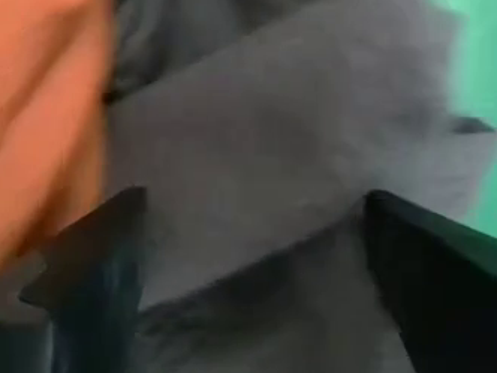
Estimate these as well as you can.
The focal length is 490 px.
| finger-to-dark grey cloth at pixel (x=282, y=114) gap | 0.022 metres. |
